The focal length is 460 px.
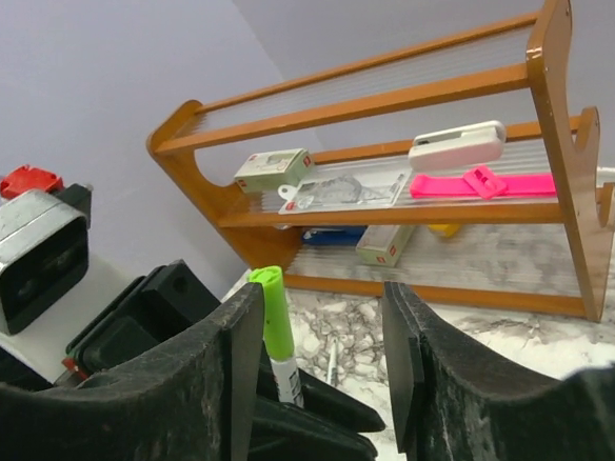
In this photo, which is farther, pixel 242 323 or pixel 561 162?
pixel 561 162

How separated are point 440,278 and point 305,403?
0.429 m

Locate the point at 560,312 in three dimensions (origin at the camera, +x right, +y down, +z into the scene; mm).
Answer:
(264, 85, 452)

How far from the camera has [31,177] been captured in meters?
0.203

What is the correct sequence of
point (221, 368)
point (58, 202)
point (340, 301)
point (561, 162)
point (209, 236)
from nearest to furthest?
point (221, 368) → point (58, 202) → point (561, 162) → point (340, 301) → point (209, 236)

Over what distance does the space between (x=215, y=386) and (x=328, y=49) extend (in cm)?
74.1

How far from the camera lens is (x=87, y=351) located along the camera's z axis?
0.184m

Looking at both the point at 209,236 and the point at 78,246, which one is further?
the point at 209,236

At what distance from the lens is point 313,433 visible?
18.7cm

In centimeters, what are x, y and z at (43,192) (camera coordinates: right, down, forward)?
(-10.3, -1.5, 18.7)

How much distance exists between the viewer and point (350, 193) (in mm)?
555

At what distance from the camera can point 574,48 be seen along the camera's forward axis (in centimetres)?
50.3

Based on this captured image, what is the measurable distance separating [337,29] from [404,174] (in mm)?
316

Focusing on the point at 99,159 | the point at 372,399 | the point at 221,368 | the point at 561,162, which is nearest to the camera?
the point at 221,368

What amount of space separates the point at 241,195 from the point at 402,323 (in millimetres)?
614

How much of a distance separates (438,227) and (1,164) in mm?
587

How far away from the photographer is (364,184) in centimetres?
55.2

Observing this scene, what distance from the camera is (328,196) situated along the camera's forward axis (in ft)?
1.878

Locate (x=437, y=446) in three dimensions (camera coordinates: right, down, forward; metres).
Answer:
(0.021, 0.035, 0.072)

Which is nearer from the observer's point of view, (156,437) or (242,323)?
(156,437)

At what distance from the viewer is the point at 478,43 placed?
0.369 metres

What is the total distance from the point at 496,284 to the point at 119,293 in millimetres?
453

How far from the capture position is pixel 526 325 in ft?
1.581
